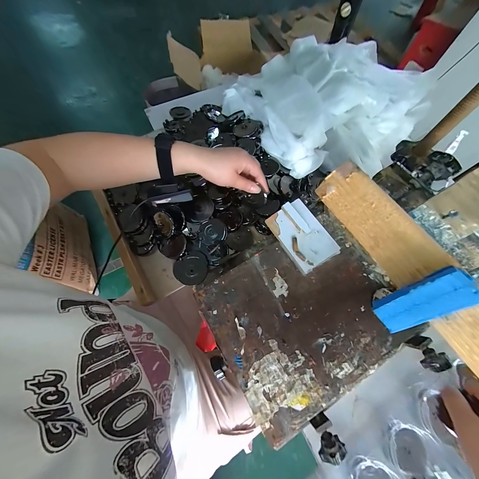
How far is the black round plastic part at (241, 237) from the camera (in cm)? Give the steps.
Opposite edges: (228, 246), (251, 233)
Real span: about 5.5 cm
Apparent span = sqrt((251 - 228)^2 + (246 - 233)^2) = 26 px
Focal length: about 210 px
Depth = focal length * real span / apparent span = 210 * 5.5 / 26 = 44.4 cm
